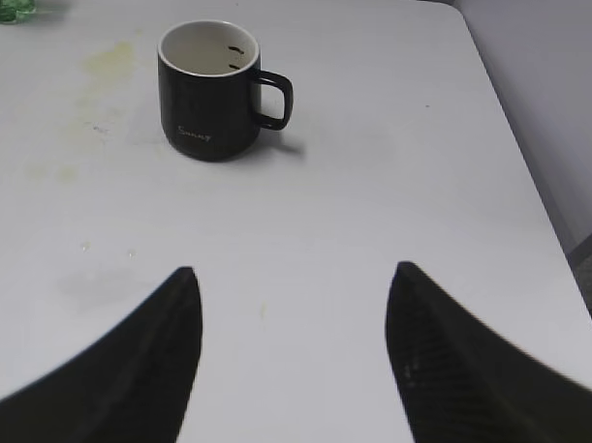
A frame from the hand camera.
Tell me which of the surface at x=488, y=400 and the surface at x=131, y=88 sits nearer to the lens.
The surface at x=488, y=400.
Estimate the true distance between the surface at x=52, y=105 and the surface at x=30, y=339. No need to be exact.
22 cm.
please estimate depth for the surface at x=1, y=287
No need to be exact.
33 cm.
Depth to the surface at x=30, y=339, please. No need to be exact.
31 cm.
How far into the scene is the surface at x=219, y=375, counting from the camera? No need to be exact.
31 cm.
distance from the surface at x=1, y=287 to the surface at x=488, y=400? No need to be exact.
34 cm.
